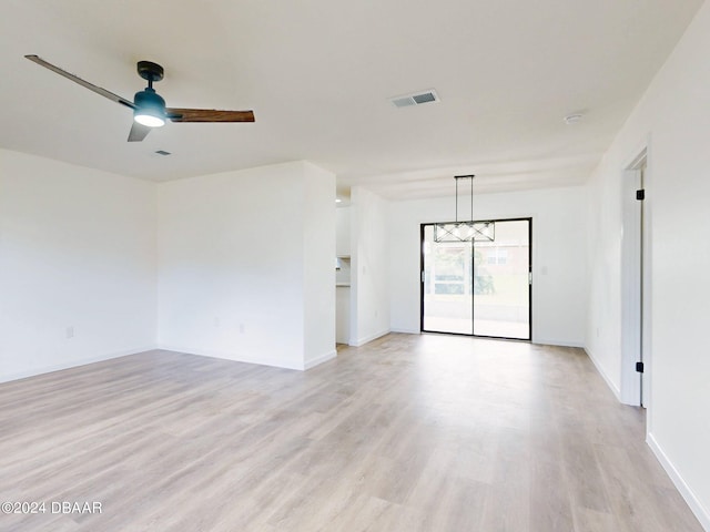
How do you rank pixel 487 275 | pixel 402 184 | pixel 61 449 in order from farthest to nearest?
pixel 487 275, pixel 402 184, pixel 61 449

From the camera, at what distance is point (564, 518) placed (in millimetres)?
1858

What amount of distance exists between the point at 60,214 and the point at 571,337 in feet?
25.4

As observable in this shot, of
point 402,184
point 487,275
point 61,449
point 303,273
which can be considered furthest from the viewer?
point 487,275

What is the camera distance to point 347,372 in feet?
14.5

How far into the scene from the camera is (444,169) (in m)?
4.85

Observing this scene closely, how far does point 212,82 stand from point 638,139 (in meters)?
3.37

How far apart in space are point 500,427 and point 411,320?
163 inches

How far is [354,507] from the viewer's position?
195 centimetres

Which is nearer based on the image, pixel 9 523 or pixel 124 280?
pixel 9 523

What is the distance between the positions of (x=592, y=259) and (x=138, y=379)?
6.10m

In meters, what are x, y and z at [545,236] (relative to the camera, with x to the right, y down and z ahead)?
(3.27, -0.50, 6.10)

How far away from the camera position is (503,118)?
318 centimetres

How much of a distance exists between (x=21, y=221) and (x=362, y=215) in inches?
178

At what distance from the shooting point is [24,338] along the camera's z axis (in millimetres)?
4227

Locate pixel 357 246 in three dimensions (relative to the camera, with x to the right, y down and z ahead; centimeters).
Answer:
(5, -32, 591)

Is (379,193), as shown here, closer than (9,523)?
No

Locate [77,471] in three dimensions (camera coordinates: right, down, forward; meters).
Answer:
(-1.80, 1.33, 2.30)

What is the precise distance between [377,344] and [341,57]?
15.2 ft

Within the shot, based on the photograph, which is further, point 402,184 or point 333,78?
point 402,184

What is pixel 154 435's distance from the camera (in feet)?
9.18

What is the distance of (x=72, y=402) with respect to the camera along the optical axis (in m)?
3.44

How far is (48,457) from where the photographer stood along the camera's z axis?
246cm
